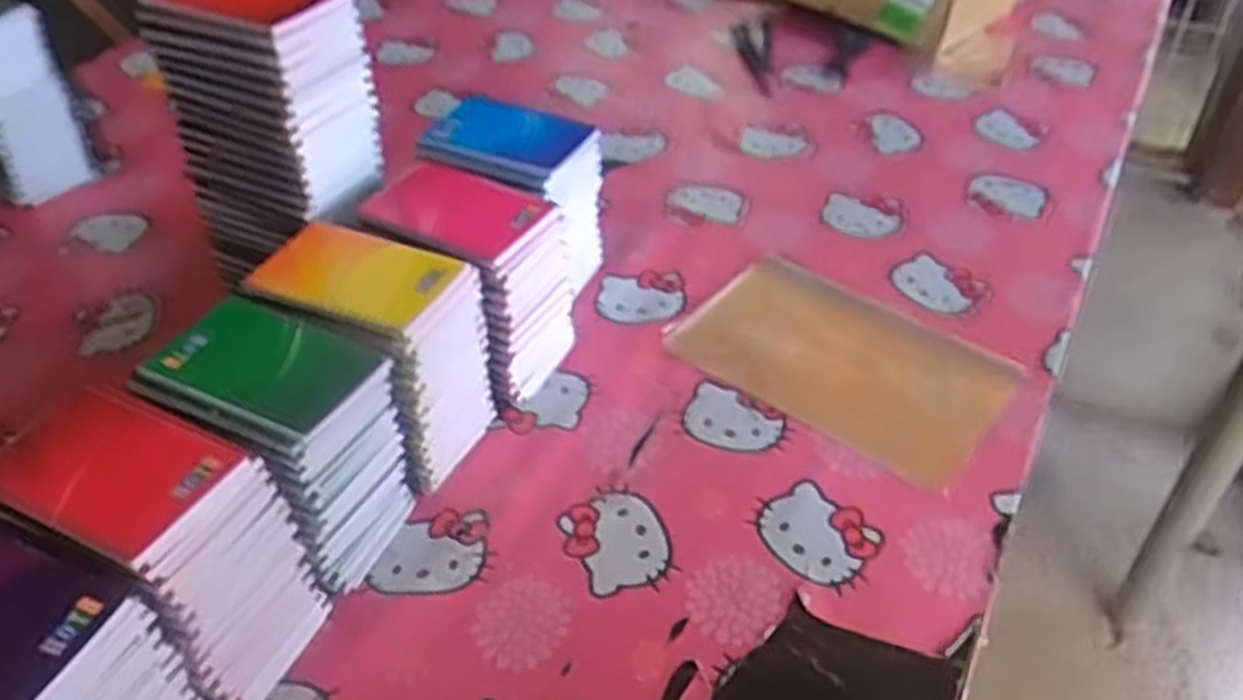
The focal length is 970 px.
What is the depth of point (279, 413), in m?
0.59
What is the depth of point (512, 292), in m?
0.72
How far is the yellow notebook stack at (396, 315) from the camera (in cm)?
70.1
